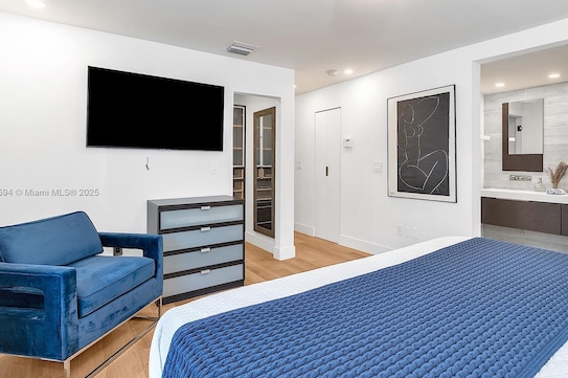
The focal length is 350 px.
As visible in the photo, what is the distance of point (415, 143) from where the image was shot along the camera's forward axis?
159 inches

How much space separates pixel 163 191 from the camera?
3.60 metres

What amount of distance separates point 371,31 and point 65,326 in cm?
317

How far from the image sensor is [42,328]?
186 cm

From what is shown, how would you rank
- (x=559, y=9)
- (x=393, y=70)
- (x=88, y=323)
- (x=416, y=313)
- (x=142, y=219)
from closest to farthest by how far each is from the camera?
(x=416, y=313) < (x=88, y=323) < (x=559, y=9) < (x=142, y=219) < (x=393, y=70)

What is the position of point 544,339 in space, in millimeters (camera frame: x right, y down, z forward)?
(744, 430, 966)

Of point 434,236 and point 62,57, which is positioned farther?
point 434,236

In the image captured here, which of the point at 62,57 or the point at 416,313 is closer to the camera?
the point at 416,313

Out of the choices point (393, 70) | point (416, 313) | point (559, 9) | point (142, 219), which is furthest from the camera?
point (393, 70)

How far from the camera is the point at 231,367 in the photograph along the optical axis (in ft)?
2.82

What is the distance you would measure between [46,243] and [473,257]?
2.55 metres

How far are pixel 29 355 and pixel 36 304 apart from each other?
0.84ft

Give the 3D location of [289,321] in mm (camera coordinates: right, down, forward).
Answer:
(18, 417, 1099)

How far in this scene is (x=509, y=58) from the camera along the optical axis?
3.49 m

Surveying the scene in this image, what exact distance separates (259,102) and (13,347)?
160 inches

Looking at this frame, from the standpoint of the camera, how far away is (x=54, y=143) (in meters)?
3.09

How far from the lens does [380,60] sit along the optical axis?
4.05 meters

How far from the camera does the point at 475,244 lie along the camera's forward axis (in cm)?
209

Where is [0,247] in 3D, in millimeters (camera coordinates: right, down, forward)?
(-1568, 326, 2018)

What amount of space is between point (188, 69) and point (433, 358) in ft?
11.7

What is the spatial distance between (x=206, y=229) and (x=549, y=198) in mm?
3833

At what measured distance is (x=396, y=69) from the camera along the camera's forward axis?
4278mm

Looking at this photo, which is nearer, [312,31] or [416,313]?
[416,313]
